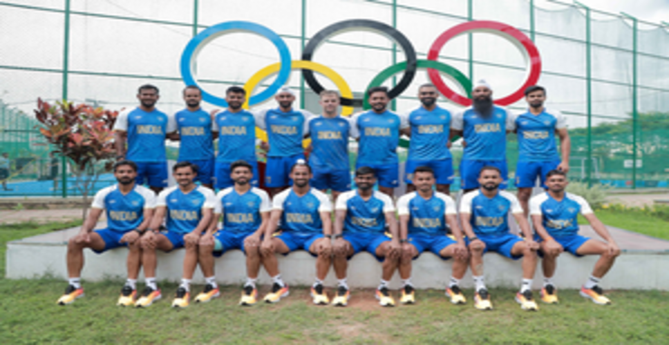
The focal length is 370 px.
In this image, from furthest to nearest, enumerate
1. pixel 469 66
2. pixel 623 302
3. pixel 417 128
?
pixel 469 66
pixel 417 128
pixel 623 302

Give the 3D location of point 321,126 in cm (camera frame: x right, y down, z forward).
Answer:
(-16, -56, 453)

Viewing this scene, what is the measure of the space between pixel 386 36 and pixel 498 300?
435 centimetres

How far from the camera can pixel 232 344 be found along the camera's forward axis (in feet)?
8.77

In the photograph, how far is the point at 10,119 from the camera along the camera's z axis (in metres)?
8.78

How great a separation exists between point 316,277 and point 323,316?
19.6 inches

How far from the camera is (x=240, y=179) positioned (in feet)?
12.4

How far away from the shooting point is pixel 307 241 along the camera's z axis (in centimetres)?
379

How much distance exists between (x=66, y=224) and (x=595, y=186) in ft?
41.7

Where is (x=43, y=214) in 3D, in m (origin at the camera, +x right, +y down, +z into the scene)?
(-6.57, 0.94, 8.40)

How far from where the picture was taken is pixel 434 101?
4.54m

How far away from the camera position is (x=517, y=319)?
312 cm

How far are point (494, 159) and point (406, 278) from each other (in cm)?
187

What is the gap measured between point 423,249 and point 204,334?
218cm

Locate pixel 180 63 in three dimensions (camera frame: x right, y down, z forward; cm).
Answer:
(-237, -169, 575)

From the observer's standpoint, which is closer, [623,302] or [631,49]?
[623,302]

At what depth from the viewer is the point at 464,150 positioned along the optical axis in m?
4.52

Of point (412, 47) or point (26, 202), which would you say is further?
point (26, 202)

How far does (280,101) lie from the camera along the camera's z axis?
4574 mm

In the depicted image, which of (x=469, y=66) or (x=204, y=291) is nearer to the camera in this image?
(x=204, y=291)

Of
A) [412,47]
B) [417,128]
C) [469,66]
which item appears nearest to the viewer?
[417,128]

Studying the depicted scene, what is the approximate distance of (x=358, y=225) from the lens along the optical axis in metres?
3.83

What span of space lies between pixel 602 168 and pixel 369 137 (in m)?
13.4
